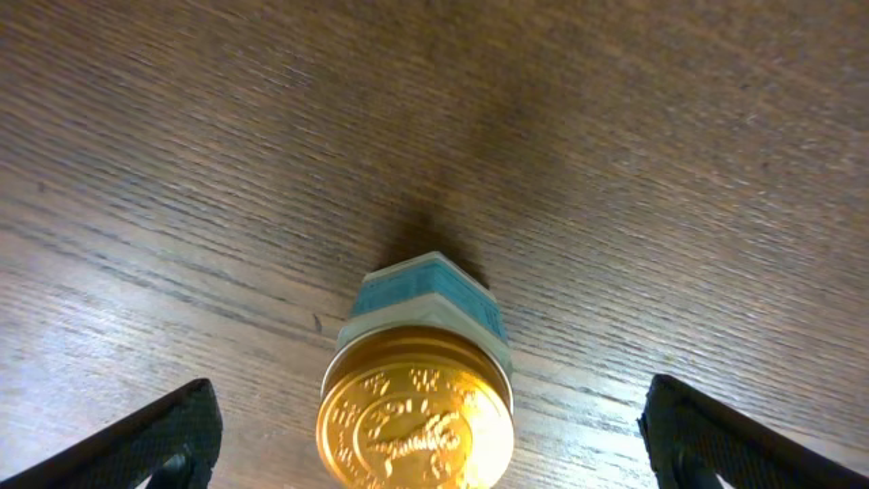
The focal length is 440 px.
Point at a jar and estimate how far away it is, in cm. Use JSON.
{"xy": [416, 406], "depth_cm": 8.3}
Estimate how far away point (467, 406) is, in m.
0.08
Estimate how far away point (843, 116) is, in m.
0.12
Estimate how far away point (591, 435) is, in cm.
14.8
